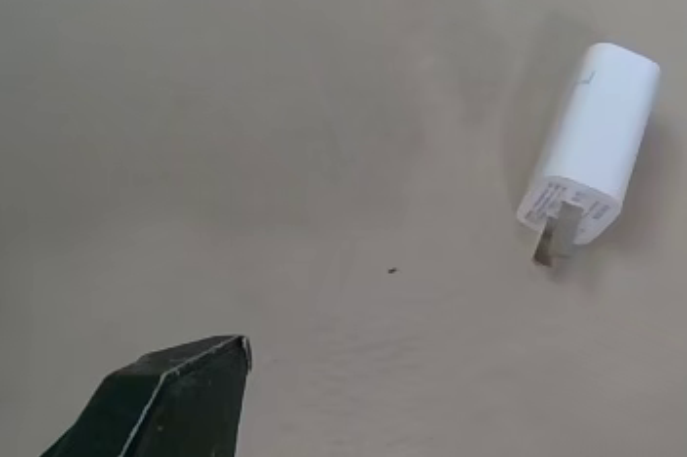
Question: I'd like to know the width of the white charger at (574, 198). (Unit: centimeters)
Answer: 2.6 cm

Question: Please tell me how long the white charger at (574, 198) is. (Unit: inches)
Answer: 2.7 in

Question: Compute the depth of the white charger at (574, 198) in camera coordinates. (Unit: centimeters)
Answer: 22.3 cm

